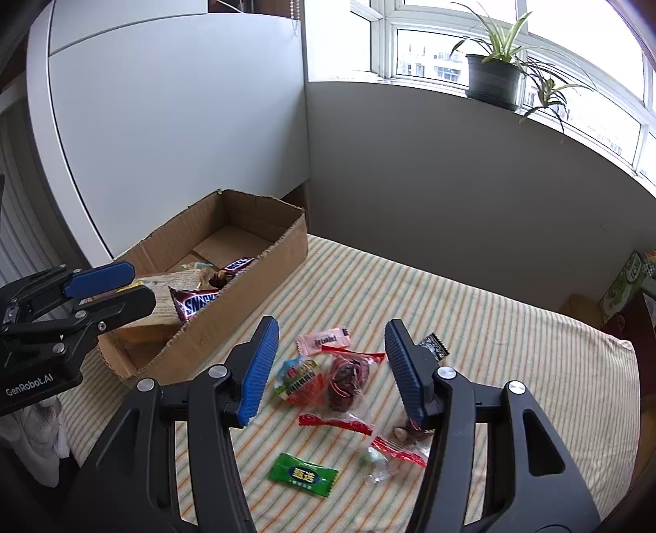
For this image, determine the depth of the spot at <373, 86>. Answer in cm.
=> The camera is 51.2 cm from the spot at <373, 86>.
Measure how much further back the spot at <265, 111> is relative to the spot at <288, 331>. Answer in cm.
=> By about 27.6 cm.
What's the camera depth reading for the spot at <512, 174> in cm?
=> I'd estimate 46.5 cm.
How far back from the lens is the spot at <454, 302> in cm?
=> 24.8 cm.
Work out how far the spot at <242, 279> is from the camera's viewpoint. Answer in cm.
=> Estimated at 20.9 cm.
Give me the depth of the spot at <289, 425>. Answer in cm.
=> Around 16.7 cm.
